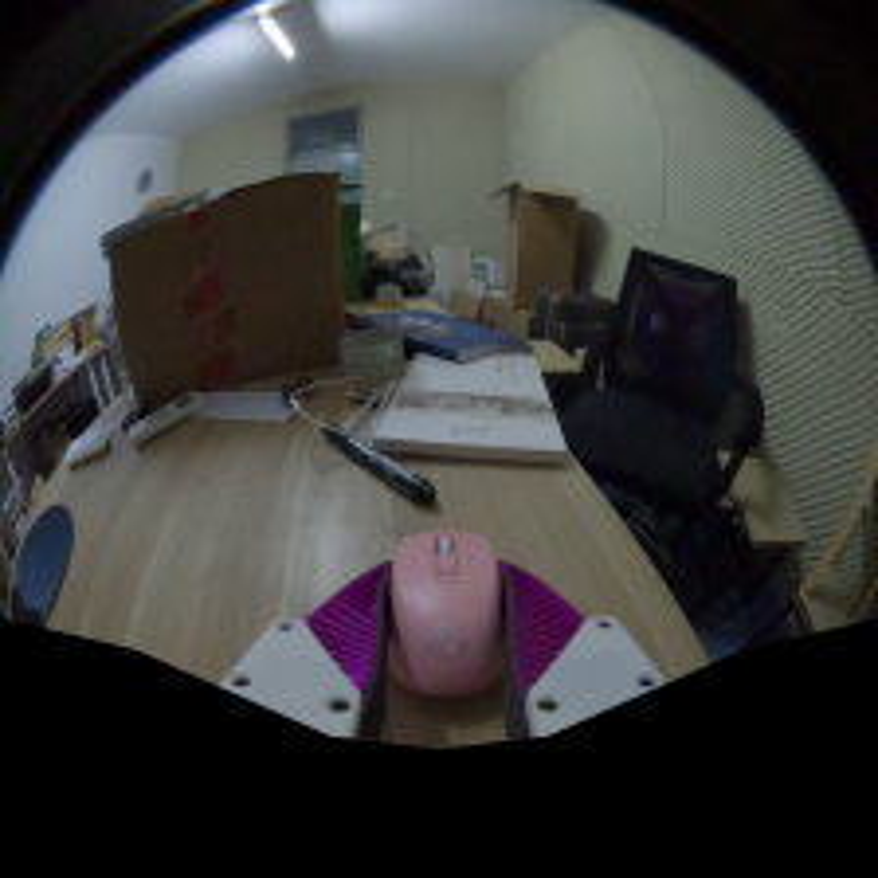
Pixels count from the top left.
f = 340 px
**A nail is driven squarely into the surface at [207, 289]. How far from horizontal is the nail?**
0°

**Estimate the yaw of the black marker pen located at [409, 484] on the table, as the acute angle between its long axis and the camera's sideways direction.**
42°

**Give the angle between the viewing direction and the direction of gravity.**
57°

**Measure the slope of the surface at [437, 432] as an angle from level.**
2°

